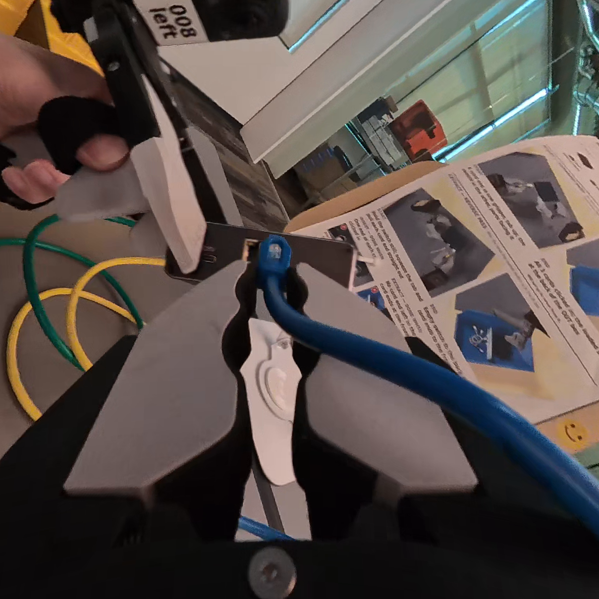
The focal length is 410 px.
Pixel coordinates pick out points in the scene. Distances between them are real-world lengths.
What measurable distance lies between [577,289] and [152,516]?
1.528 ft

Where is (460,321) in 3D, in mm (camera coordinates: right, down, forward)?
(165, 21, 427)

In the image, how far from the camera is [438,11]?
3109 millimetres

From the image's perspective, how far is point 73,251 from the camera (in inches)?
15.40

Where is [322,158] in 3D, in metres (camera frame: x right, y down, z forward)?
(0.217, -1.345, 3.848)

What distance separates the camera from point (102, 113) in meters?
0.168

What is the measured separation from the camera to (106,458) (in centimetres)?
6.7

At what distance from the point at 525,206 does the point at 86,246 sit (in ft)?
1.548

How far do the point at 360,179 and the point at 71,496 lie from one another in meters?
4.481

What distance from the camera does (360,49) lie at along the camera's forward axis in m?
3.123

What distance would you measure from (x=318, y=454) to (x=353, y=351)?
22 mm

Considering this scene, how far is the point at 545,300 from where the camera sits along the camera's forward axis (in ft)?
1.368

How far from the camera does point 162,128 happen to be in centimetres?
17.1

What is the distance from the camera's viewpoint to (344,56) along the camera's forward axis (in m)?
3.184

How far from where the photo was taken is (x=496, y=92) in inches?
186.59

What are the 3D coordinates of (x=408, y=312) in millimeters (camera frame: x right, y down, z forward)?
(116, 12, 441)
